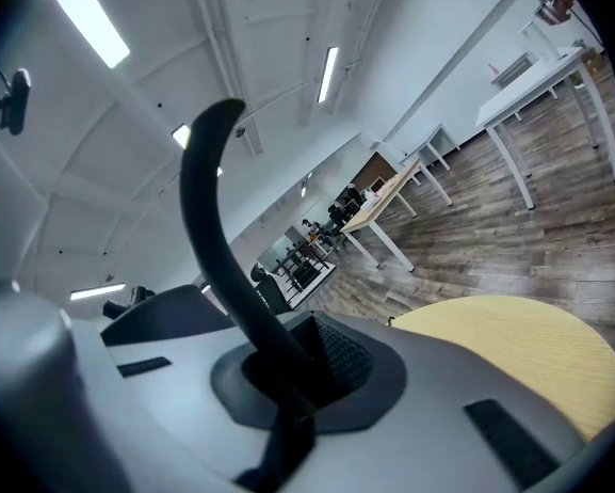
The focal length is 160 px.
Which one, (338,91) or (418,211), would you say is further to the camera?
(338,91)

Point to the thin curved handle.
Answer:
(220,241)

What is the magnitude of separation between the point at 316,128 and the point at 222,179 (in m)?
2.886

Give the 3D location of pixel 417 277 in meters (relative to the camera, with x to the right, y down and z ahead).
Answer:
(1.063, 0.322, 1.383)

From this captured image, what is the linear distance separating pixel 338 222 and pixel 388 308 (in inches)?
130.67

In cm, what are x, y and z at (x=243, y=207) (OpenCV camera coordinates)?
(-154.0, -91.8, 364.9)

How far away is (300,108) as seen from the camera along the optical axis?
3158 millimetres

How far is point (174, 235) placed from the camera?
11.136 ft

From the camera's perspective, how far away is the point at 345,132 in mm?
3871

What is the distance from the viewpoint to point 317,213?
216.83 inches

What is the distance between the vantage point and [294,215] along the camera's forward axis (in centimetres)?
535.3

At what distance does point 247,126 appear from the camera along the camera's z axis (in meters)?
2.661

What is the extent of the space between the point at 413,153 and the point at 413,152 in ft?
0.087

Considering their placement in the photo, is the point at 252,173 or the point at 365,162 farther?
the point at 365,162

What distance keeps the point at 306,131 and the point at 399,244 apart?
3.774m

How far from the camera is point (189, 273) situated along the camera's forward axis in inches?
137.90

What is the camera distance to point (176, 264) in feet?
11.327
